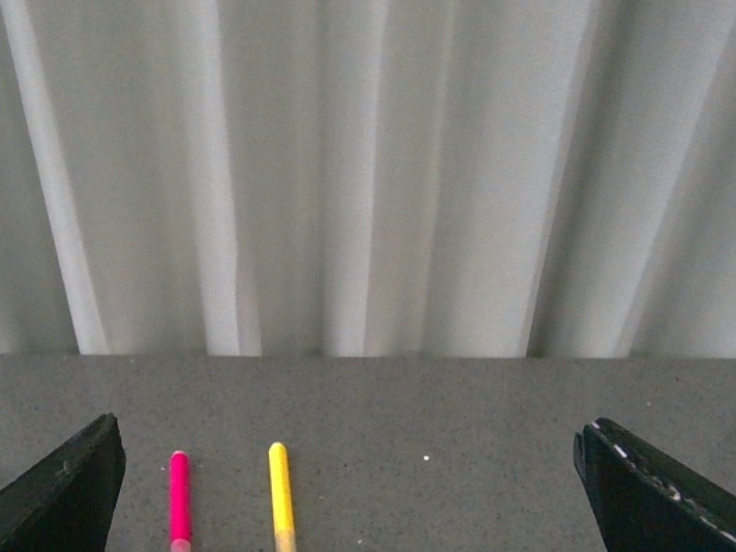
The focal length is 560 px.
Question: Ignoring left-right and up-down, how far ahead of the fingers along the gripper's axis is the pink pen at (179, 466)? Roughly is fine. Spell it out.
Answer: twenty-seven centimetres

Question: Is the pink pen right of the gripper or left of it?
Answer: left

